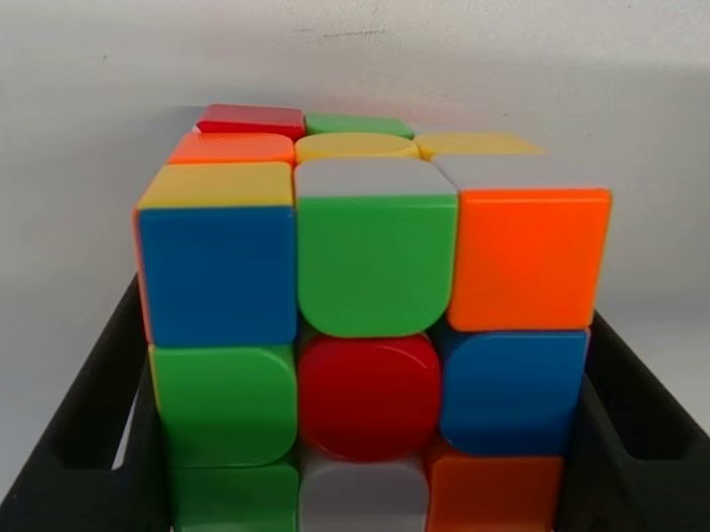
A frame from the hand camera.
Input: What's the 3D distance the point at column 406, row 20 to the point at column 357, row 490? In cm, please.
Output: 9 centimeters
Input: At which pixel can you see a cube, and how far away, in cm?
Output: column 367, row 345, 9 centimeters
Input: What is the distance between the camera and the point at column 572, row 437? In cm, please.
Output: 10 centimeters
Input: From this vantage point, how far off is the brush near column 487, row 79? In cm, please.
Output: not in this picture
